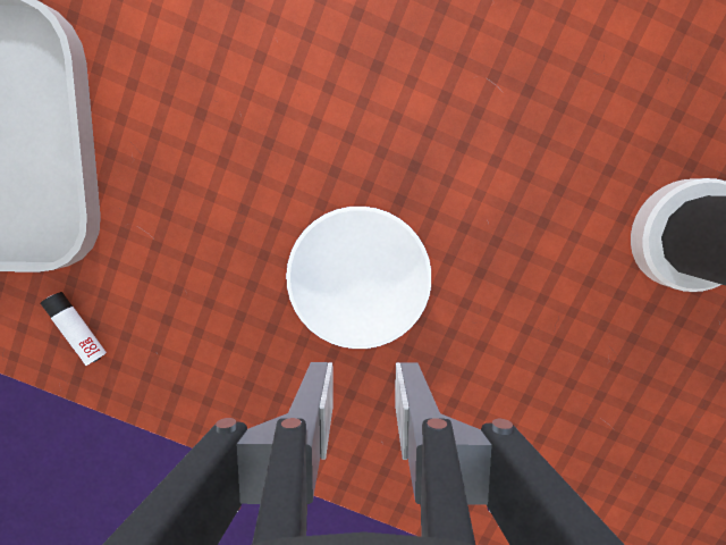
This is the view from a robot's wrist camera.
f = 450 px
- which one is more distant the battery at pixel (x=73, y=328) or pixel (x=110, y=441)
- Farther: pixel (x=110, y=441)
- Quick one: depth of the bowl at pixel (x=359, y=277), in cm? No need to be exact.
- About 38 centimetres from the camera.
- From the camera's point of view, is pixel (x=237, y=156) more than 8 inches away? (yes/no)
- yes
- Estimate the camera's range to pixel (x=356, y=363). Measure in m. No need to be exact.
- Around 0.40 metres.
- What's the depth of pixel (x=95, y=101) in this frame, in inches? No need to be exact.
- It's 14 inches away.
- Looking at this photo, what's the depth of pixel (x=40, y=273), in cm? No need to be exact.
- The camera is 39 centimetres from pixel (x=40, y=273).
